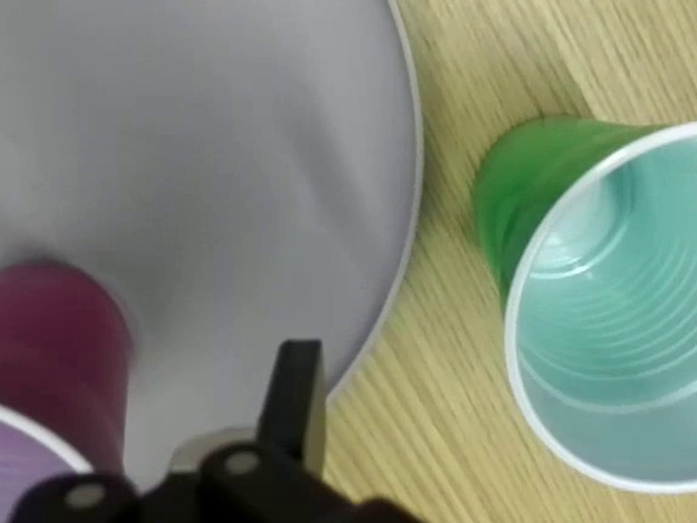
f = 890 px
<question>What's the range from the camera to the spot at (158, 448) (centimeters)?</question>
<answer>I'd say 32.7 cm.</answer>
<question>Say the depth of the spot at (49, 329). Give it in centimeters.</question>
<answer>Roughly 24.1 cm.</answer>
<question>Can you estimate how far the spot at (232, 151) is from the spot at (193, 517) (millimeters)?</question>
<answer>About 196 mm.</answer>
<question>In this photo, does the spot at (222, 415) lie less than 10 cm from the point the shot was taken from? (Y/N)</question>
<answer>N</answer>
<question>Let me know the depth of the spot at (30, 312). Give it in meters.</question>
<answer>About 0.248 m.</answer>
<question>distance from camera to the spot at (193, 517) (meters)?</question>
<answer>That's 0.114 m.</answer>
